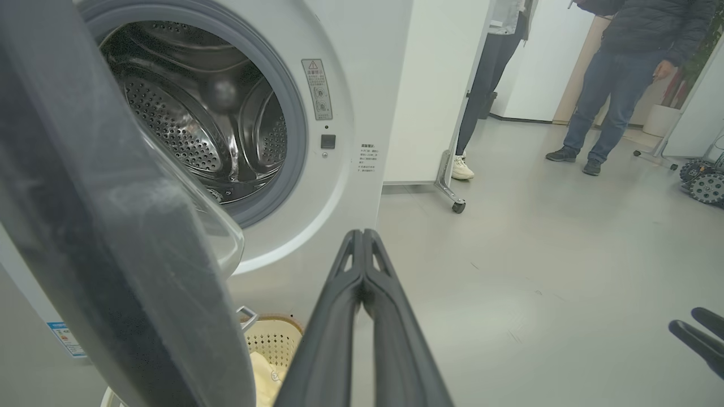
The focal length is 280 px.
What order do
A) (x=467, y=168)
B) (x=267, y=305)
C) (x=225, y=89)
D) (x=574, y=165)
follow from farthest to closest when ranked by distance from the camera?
(x=574, y=165) → (x=467, y=168) → (x=267, y=305) → (x=225, y=89)

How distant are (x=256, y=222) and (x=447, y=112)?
0.970 meters

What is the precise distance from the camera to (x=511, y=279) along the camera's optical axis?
868 millimetres

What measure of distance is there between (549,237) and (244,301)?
1.128m

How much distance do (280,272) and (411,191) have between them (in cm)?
97.2

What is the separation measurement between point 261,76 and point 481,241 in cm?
95.5

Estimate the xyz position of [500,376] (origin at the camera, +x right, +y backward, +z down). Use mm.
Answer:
(305, -597, 391)

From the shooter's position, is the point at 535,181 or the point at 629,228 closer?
the point at 629,228

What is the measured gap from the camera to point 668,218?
133.5 cm

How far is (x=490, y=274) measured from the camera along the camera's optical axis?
88.4 centimetres

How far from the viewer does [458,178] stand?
5.000ft

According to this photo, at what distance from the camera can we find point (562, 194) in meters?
1.469

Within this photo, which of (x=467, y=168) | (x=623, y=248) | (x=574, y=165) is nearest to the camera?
(x=623, y=248)

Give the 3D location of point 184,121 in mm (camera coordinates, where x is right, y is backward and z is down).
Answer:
(-235, -369, -101)

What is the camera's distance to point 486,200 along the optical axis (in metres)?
1.328

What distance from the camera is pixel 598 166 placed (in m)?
1.814

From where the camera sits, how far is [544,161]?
1910 millimetres

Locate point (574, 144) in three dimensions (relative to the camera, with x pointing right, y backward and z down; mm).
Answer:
(1538, -1966, -376)

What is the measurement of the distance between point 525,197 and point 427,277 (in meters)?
0.865

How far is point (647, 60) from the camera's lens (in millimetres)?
1539

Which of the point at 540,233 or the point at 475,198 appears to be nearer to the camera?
the point at 540,233

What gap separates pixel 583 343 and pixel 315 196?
776mm
